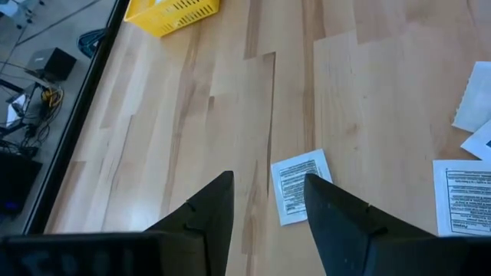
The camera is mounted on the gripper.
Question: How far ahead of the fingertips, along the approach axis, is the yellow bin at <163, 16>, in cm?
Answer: approx. 31.6 centimetres

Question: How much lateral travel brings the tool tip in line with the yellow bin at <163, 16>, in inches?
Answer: left by 5.5 inches

